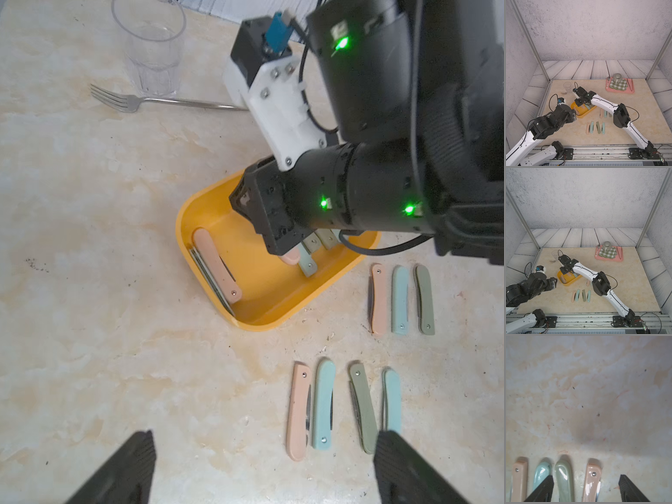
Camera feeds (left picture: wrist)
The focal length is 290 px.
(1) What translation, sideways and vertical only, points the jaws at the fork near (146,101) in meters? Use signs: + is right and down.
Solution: -0.150, -0.102
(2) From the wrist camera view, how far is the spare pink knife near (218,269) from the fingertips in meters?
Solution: 0.265
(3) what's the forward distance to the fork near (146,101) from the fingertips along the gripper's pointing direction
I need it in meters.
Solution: 0.402
